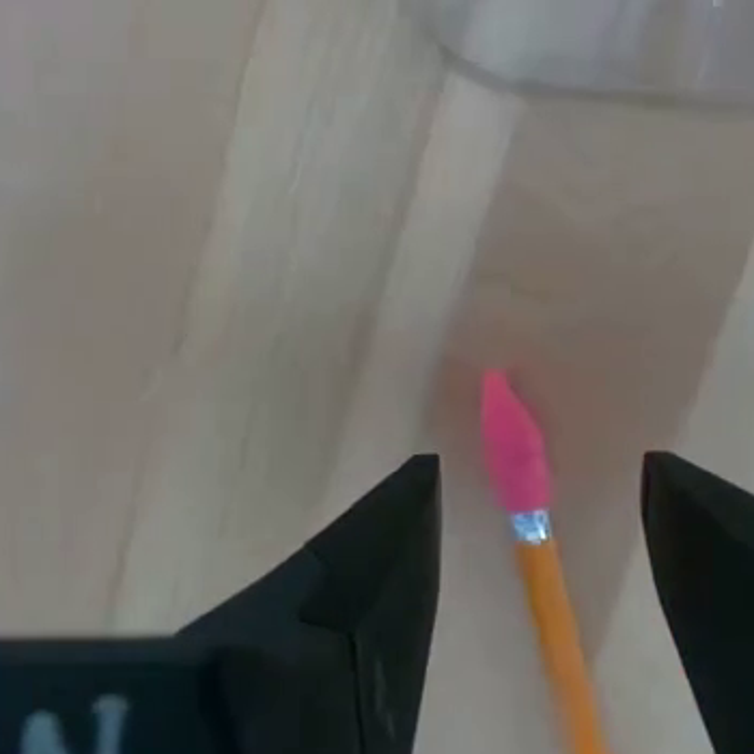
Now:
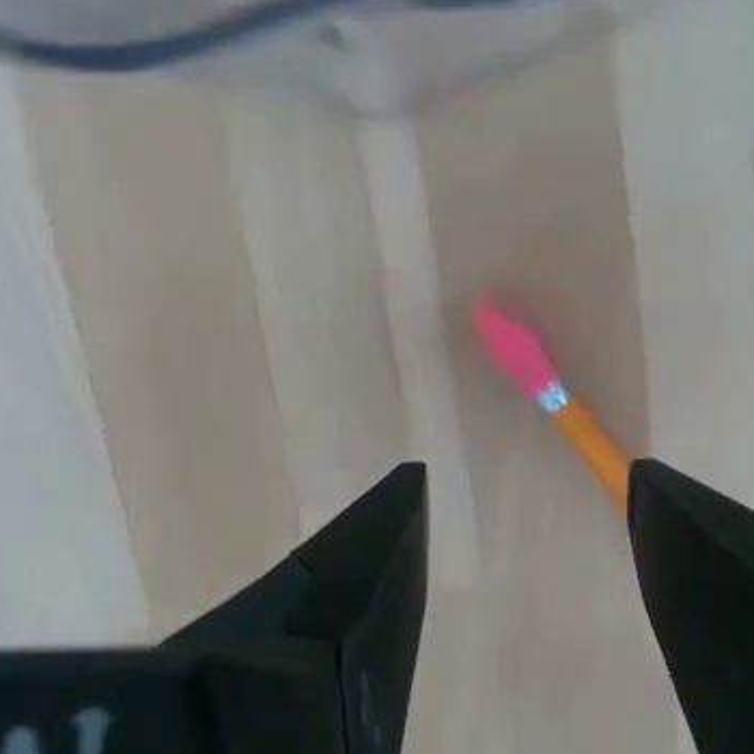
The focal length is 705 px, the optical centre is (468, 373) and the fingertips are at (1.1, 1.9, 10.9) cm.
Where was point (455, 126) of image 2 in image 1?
[567, 137]
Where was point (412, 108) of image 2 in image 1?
[528, 87]
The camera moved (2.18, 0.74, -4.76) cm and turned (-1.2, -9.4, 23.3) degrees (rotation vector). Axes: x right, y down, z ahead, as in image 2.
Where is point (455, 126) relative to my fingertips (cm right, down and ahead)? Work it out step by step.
Match in image 1: (567, 137)
Lens distortion: small
Corrected for the turn = (567, 137) rotated by (1.2, 9.4, -23.3) degrees = (577, 70)
Shift in x = 577 − 455 = 122 px
Pixels from centre = 577 − 468 = 109 px
Depth = (focal length × move right − pixels from centre × move ahead) ÷ shift = (705 × 2.18 − 109 × (-4.76)) ÷ 122 = (1536.9 − (-518.84)) ÷ 122 = 2055.74 ÷ 122 = 16.9 cm
Right of the camera = (x − centre x) × depth ÷ focal length = (455 − 468) × 16.9 ÷ 705 = -0.3 cm
Down from the camera = (y − centre y) × depth ÷ focal length = (126 − 373) × 16.9 ÷ 705 = -5.9 cm
From the fingertips = (right, down, depth) − fingertips = (-0.3, -5.9, 16.9) − (1.1, 1.9, 10.9) = (-1.4, -7.8, 6.0) cm
Between the fingers? no
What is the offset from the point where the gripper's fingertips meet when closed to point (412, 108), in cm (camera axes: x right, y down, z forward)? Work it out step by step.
Match in image 1: (528, 87)
Lens distortion: small
Corrected for the turn = (528, 87) rotated by (1.2, 9.4, -23.3) degrees = (519, 42)
Shift in x = 519 − 412 = 107 px
Pixels from centre = 519 − 468 = 51 px
Depth = (focal length × move right − pixels from centre × move ahead) ÷ shift = (705 × 2.18 − 51 × (-4.76)) ÷ 107 = (1536.9 − (-242.76)) ÷ 107 = 1779.66 ÷ 107 = 16.6 cm
Right of the camera = (x − centre x) × depth ÷ focal length = (412 − 468) × 16.6 ÷ 705 = -1.3 cm
Down from the camera = (y − centre y) × depth ÷ focal length = (108 − 373) × 16.6 ÷ 705 = -6.2 cm
From the fingertips = (right, down, depth) − fingertips = (-1.3, -6.2, 16.6) − (1.1, 1.9, 10.9) = (-2.4, -8.1, 5.7) cm
Between the fingers? no
